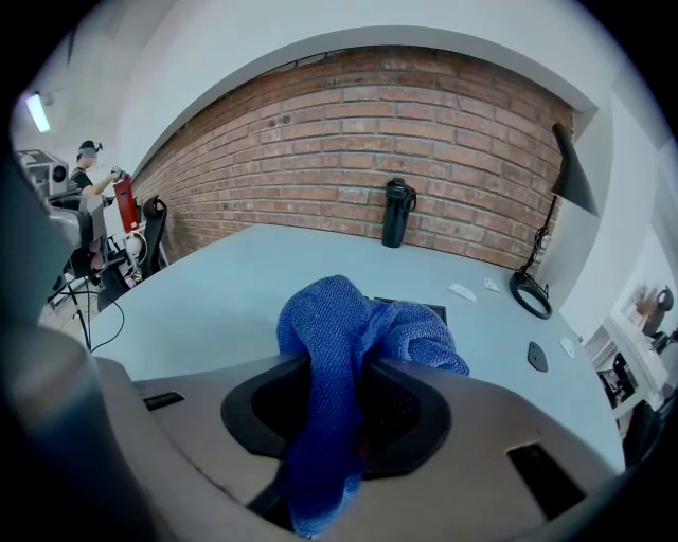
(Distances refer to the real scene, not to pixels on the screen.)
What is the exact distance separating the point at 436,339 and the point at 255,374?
11.7cm

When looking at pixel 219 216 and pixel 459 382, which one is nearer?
pixel 459 382

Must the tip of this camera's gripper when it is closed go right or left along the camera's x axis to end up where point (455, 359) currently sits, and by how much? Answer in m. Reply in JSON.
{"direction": "right", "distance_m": 0.090}

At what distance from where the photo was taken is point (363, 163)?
475mm

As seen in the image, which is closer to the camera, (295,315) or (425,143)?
(295,315)

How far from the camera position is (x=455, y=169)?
0.384 meters

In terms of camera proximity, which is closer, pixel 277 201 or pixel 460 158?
pixel 460 158

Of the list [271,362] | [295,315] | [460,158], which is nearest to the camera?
[271,362]

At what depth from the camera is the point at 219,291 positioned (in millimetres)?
300

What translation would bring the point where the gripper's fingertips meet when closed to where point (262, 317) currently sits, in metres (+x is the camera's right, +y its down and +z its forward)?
(-0.123, 0.028, 0.147)

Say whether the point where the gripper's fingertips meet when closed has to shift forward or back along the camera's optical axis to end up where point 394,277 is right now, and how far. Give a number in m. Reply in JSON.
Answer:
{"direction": "forward", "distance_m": 0.259}

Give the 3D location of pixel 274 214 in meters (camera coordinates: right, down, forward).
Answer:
(-0.295, -0.257, 0.693)

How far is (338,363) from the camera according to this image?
0.281ft

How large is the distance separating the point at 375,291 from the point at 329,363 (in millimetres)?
250

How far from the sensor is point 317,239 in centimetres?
55.5

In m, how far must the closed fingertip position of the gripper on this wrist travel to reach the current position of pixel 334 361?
0.021

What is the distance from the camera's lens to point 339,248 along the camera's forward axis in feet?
1.633

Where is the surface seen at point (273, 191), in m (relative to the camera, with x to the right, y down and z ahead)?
(-0.285, -0.348, 0.638)

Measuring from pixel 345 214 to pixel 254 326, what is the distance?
0.488m

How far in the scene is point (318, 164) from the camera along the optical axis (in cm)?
52.6

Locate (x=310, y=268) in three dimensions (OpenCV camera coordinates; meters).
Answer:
(-0.068, -0.003, 0.393)

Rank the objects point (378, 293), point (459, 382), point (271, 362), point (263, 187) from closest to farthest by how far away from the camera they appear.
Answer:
1. point (459, 382)
2. point (271, 362)
3. point (378, 293)
4. point (263, 187)

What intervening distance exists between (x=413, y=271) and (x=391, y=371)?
36.5 centimetres

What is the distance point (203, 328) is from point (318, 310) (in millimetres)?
255

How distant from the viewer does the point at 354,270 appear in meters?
0.388

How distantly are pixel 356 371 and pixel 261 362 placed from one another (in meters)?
0.057

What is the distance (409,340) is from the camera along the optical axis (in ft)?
0.310
